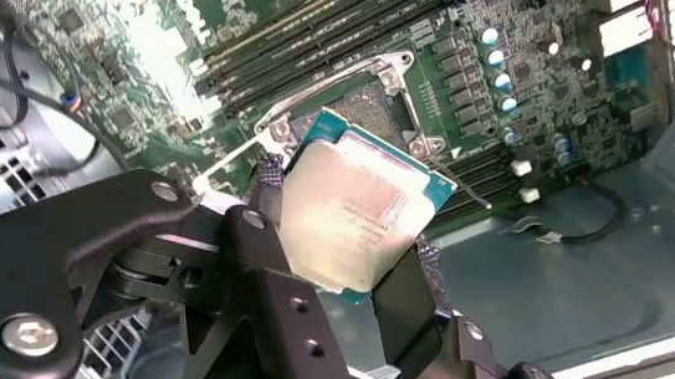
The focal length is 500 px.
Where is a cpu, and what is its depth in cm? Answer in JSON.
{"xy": [359, 210], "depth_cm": 14.2}
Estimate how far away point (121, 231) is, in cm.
8.7
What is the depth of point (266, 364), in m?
0.076
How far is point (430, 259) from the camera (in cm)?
14.8
